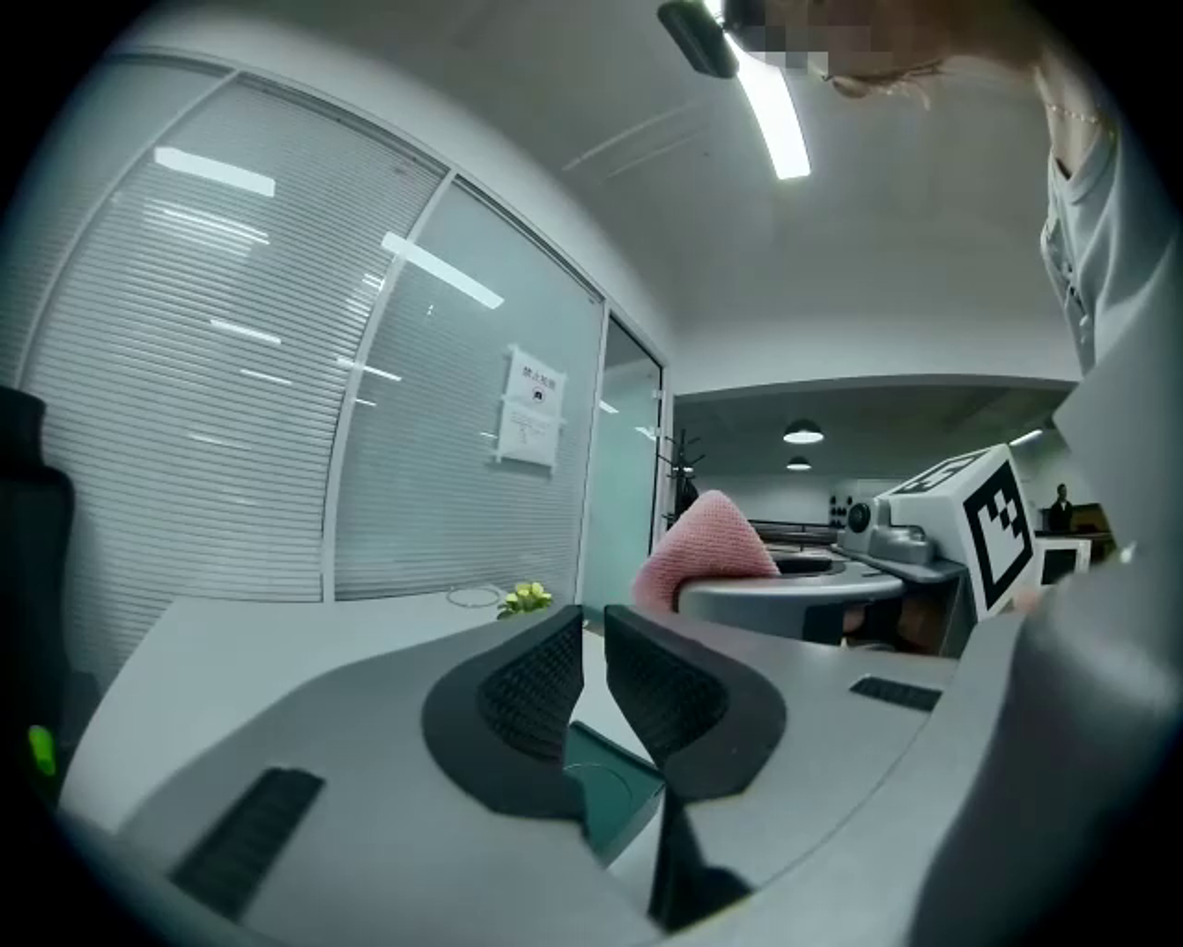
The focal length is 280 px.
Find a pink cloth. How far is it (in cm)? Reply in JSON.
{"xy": [712, 541], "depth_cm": 12.5}
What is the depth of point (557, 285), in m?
1.199
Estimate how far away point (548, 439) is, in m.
1.198
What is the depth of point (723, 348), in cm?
206.8
